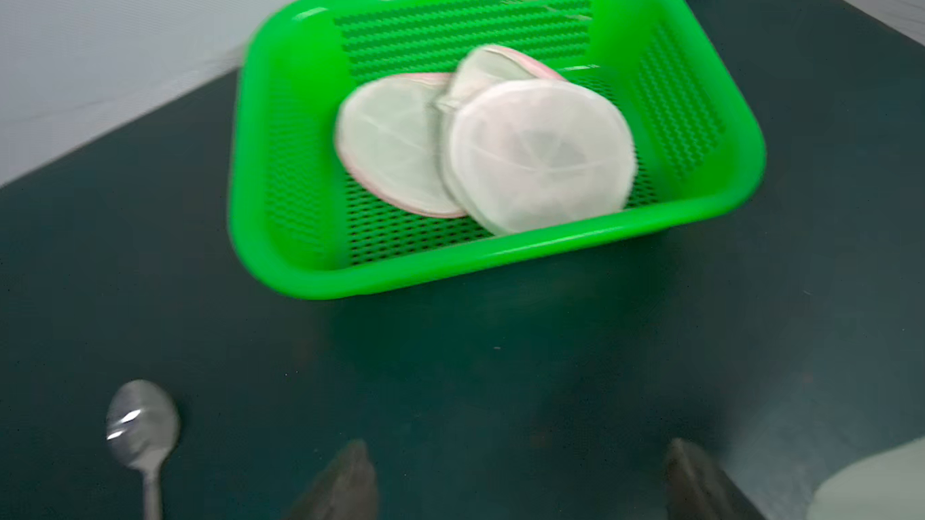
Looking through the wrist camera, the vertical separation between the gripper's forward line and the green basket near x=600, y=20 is 42 millimetres up.
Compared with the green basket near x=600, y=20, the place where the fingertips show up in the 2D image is lower.
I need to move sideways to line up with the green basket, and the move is 79 millimetres to the right.
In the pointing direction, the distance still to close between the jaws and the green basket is 428 millimetres.
